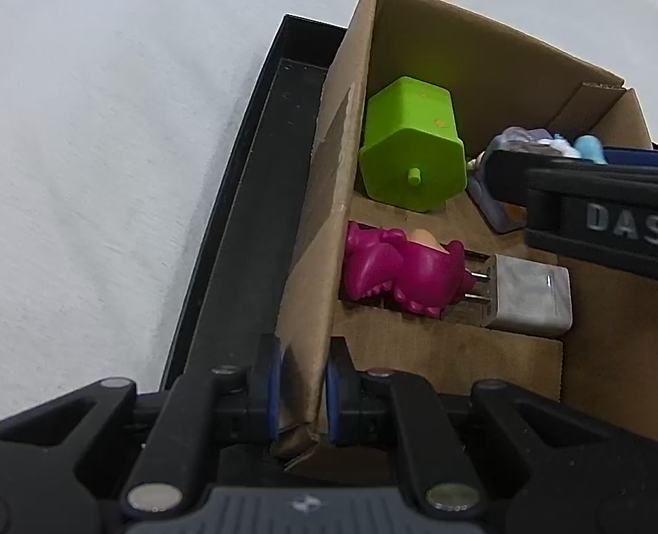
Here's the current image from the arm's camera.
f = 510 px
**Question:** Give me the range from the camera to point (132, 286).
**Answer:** Approximately 8.0 inches

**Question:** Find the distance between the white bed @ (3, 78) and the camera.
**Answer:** Approximately 9.4 inches

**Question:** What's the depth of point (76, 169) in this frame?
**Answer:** Approximately 8.8 inches

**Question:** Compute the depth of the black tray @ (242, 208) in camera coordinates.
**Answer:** Approximately 9.2 inches

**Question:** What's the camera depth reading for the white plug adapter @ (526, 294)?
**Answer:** Approximately 8.8 inches

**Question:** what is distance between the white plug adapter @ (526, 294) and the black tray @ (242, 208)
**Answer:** Approximately 5.4 inches

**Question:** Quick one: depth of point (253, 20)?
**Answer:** Approximately 11.9 inches

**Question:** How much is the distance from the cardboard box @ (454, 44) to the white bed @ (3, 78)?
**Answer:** Approximately 9.8 inches

